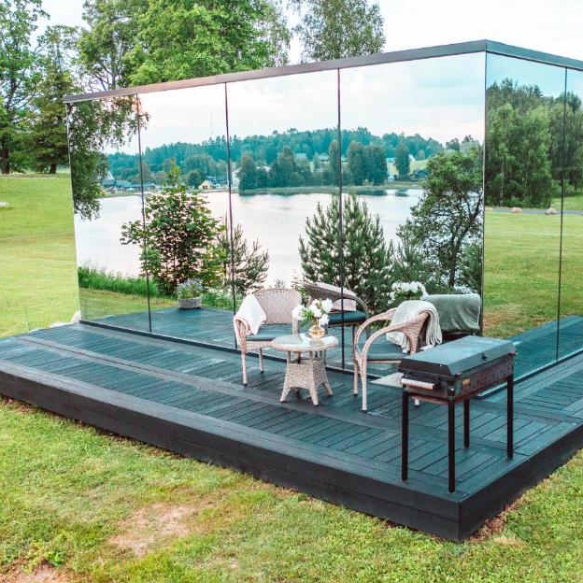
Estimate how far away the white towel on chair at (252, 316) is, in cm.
687.9
